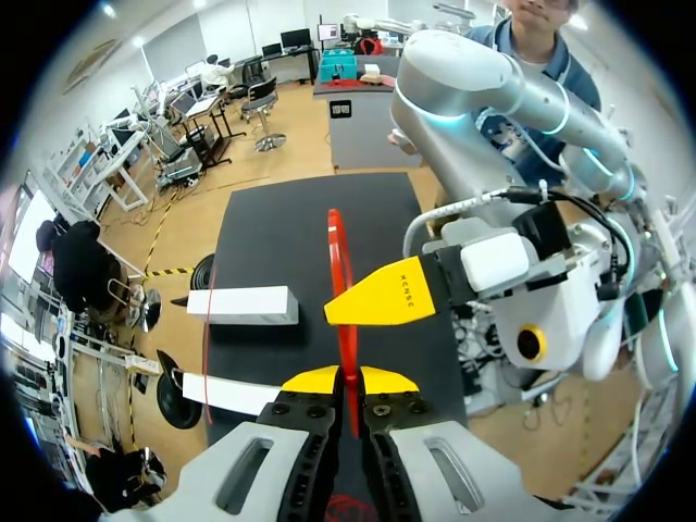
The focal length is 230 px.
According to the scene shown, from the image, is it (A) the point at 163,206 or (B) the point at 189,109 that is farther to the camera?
(A) the point at 163,206

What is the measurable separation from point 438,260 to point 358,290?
38mm

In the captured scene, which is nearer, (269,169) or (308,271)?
(308,271)

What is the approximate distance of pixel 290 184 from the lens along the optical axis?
0.796 m

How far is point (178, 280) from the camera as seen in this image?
4.871ft

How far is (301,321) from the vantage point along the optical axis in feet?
1.867

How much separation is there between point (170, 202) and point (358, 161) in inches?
83.13

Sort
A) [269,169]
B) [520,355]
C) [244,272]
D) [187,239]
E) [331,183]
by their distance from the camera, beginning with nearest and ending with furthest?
[520,355] < [244,272] < [331,183] < [187,239] < [269,169]

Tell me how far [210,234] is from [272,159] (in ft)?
3.316

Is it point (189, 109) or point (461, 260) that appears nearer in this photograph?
point (461, 260)

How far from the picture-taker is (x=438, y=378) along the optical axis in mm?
496

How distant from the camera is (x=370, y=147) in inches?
67.17

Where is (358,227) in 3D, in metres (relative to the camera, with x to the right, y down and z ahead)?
(0.016, -0.125, 0.697)

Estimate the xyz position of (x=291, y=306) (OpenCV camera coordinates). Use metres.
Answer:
(-0.143, 0.088, 0.521)

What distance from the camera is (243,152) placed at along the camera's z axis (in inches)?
86.46

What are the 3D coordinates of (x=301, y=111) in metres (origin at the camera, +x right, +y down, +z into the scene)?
(-0.715, -2.190, 2.610)

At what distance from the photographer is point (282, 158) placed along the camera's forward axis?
208.6 centimetres

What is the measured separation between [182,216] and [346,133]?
1750 mm

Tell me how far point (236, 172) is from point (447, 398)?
2510mm

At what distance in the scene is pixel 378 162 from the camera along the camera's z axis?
1.856 meters

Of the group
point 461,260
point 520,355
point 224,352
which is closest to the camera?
point 461,260

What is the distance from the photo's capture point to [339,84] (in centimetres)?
128.7

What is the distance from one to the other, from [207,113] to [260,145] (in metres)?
0.782
